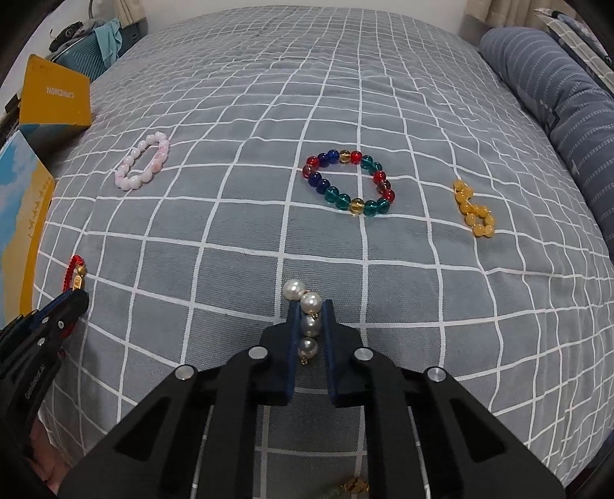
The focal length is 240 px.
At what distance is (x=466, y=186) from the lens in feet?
0.560

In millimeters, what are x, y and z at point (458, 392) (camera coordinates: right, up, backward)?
(45, -44, -53)

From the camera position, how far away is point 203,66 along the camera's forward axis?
32.5 cm

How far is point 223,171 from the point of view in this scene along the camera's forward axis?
169 millimetres

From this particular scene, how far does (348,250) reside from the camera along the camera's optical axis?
14.1 centimetres

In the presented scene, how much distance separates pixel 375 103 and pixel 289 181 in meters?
0.179

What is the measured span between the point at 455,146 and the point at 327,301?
0.723 ft

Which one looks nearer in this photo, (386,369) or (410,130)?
(386,369)

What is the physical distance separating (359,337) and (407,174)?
14.0 cm

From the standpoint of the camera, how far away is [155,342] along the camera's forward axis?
0.364ft

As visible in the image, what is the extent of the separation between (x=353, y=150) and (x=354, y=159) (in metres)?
0.015

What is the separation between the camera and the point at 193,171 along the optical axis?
0.170m

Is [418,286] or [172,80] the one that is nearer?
[418,286]

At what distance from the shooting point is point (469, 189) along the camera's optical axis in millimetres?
168

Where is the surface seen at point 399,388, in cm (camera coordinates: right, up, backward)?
(2.6, -4.1, -5.9)

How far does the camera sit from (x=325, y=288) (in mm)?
130

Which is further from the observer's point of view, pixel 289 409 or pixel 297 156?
pixel 297 156
